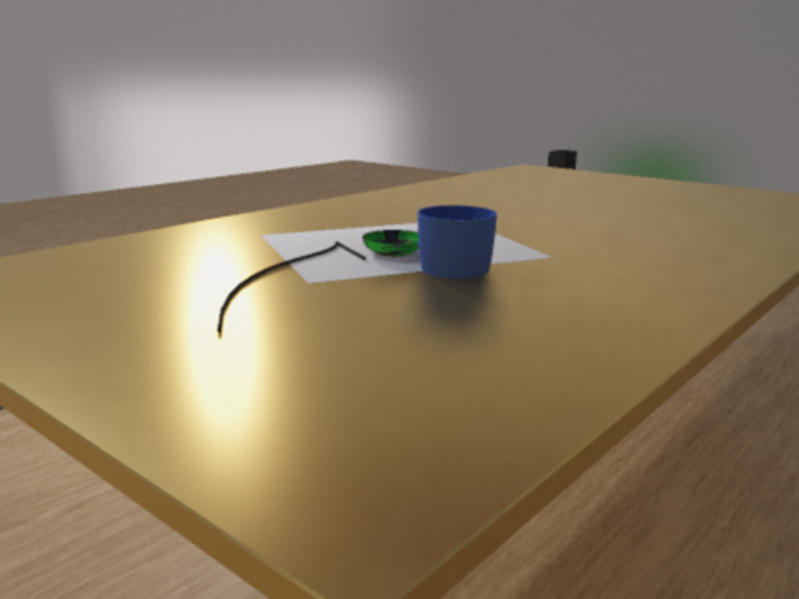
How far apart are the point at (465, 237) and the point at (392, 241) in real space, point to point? approx. 23 cm
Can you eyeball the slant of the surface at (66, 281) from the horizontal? approx. 0°
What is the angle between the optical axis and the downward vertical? approx. 72°
